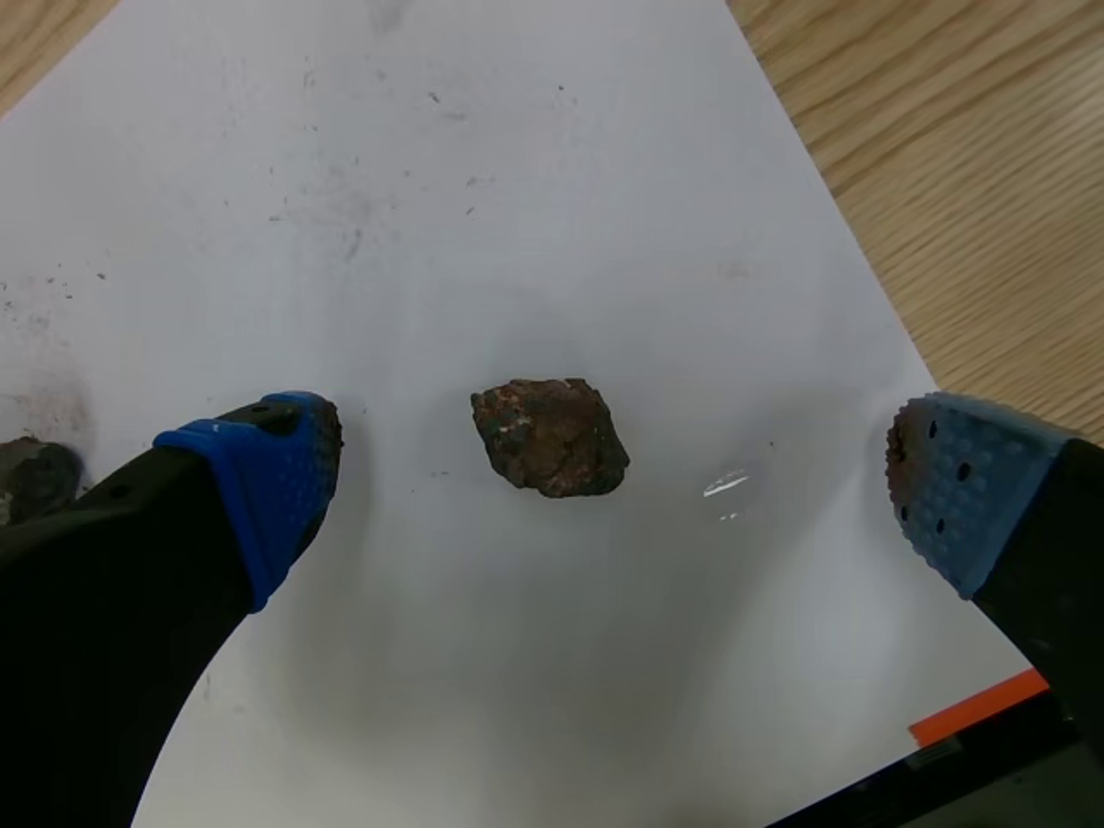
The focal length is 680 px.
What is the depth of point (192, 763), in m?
0.16
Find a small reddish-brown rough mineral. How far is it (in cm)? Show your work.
Pixel: (547, 437)
Edge pixels: (483, 440), (617, 436)
Span in pixels = √((617 − 483)² + (440 − 436)²) = 134 px
Real span ≈ 2.2 cm
Distance = focal length × real span / span in pixels = 680 × 2.2 / 134 = 11.2 cm
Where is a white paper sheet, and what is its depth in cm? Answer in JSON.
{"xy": [520, 173], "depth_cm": 10.7}
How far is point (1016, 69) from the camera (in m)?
0.10
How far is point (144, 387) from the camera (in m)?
0.12
